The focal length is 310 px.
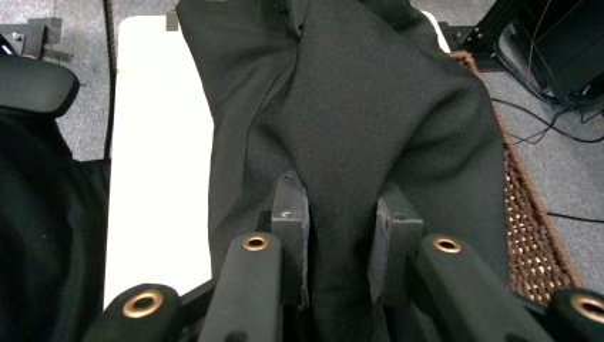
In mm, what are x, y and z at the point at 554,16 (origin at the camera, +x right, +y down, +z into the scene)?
(1086, -663, 1321)

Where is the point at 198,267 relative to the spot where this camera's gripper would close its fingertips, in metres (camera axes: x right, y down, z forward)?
(-0.138, 0.114, 0.275)

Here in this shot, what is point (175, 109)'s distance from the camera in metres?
0.475

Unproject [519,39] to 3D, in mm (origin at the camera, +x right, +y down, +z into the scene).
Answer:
(1067, -646, 1506)

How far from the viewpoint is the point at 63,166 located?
52.3 cm

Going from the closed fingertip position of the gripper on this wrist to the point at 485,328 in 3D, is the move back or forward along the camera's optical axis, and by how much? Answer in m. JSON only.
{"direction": "back", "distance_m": 0.066}

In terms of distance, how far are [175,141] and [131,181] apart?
3.19 inches

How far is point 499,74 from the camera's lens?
149.6 centimetres

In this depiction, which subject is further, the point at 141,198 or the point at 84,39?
the point at 84,39

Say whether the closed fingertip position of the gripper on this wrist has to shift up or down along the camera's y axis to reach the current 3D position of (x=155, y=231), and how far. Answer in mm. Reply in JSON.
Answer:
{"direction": "down", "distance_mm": 72}

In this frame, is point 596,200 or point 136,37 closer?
point 136,37

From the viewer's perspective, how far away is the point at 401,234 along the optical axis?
0.069 metres

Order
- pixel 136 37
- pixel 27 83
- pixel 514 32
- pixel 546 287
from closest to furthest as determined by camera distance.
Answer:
pixel 546 287, pixel 27 83, pixel 136 37, pixel 514 32

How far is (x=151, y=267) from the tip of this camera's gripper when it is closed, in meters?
0.349

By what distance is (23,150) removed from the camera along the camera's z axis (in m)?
0.451

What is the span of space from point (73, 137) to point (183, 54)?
87.7cm

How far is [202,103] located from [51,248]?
282 millimetres

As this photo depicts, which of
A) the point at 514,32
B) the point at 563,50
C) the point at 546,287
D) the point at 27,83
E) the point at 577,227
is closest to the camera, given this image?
the point at 546,287

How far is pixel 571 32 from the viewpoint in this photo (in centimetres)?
128.2

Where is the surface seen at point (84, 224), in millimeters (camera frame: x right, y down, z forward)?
(-315, 78, 447)

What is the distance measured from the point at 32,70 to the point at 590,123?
2019 millimetres

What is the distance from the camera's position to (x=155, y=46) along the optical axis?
20.35 inches

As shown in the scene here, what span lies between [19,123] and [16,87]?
0.316ft

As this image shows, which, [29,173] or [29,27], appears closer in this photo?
[29,173]

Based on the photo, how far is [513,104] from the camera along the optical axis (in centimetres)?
143.7

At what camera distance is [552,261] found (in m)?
0.337

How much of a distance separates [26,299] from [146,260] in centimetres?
14.3
